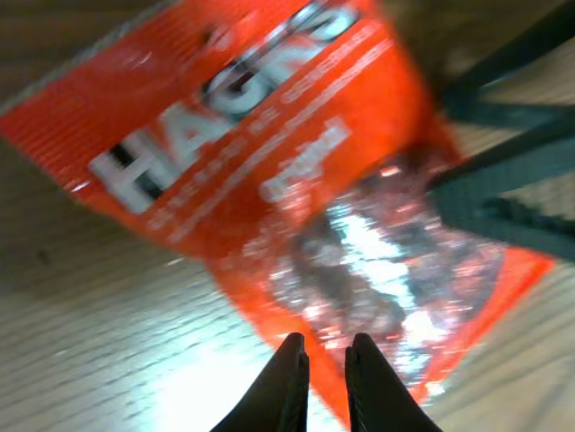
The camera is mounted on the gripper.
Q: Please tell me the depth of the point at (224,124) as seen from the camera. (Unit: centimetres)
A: 11.7 cm
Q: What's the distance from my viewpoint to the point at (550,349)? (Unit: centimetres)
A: 19.2 cm
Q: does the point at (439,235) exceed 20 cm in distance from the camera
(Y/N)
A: N
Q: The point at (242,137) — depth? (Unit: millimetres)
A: 118 mm
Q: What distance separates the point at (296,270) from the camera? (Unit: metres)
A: 0.129 m
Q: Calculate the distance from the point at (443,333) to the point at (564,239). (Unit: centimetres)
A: 6.4 cm
